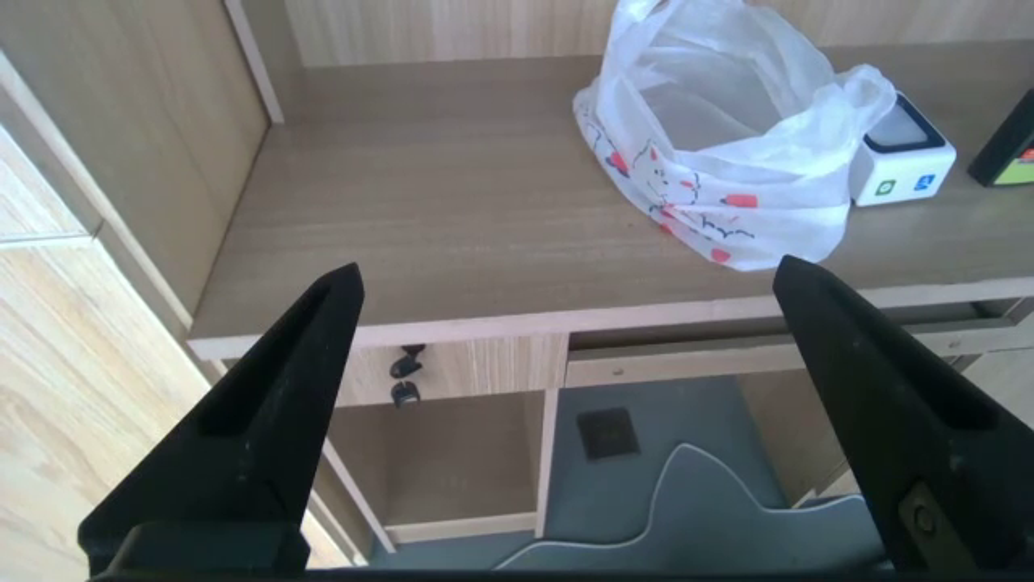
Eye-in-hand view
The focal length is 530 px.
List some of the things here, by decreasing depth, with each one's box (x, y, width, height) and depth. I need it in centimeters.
1. white plastic bag: [574, 0, 323, 270]; 60.5 cm
2. white electronic device: [850, 94, 106, 113]; 51.1 cm

